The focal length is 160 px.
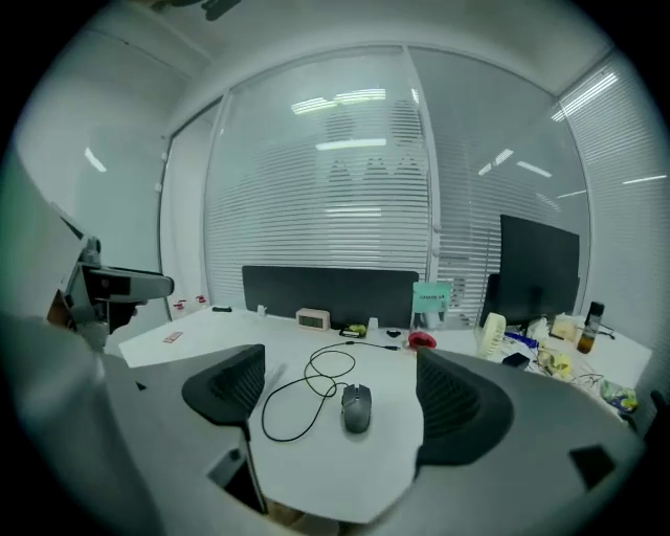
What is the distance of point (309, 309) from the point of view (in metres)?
0.70

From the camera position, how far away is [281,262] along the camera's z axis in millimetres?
793

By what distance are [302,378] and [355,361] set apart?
0.569 feet

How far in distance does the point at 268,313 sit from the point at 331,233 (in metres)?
0.52

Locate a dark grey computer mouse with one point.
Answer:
[357, 407]

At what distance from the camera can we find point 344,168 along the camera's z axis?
671 mm

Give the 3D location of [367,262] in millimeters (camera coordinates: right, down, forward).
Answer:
(141, -33, 695)

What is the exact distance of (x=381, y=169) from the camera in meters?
0.64

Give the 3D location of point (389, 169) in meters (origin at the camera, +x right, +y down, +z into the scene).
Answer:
(0.243, -0.457, 0.628)

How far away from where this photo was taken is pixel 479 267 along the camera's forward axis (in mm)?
569

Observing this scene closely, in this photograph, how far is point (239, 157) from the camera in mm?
796

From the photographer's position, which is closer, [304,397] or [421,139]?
[304,397]

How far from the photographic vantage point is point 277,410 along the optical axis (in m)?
0.28

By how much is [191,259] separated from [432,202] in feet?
5.19

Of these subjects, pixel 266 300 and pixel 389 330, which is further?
pixel 266 300

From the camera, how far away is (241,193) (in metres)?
0.81

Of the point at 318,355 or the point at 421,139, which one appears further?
the point at 421,139

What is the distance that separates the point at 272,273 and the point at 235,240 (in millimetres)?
377
